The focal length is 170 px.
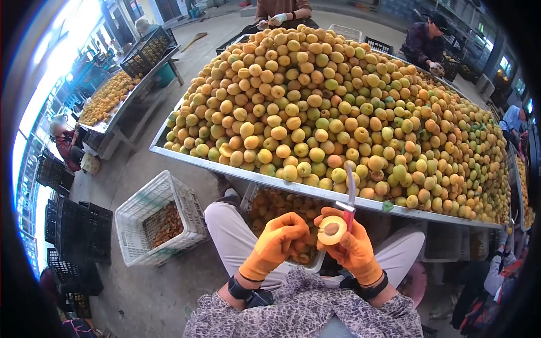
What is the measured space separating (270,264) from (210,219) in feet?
0.842

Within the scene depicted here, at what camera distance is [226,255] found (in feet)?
1.391

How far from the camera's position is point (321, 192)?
0.454 m

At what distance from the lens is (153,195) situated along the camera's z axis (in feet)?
2.518

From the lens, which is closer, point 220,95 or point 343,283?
point 343,283

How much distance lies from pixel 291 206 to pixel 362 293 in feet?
1.603

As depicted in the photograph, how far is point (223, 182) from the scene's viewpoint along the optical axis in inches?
36.44

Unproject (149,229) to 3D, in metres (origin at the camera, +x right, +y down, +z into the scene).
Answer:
(-0.829, 0.395, 0.846)

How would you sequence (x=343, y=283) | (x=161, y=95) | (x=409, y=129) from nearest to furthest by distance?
(x=343, y=283) < (x=409, y=129) < (x=161, y=95)

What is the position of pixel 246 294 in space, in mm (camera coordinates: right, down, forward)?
(-60, 248, 269)

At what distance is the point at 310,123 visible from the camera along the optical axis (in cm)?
55.2

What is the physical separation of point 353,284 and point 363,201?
0.752 feet

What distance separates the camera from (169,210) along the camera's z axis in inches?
34.87

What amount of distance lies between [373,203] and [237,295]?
0.414 meters

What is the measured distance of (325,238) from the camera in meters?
0.259

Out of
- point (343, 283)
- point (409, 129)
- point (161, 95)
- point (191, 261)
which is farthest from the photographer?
point (161, 95)

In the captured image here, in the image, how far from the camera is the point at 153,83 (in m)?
1.290

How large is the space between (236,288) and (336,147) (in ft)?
1.519

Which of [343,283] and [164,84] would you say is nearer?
[343,283]

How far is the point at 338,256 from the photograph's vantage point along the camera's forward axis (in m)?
0.271

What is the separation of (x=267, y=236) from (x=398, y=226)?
0.596 m

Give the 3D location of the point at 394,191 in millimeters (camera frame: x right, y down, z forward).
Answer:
(375, 73, 458)

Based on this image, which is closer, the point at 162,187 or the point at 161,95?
the point at 162,187
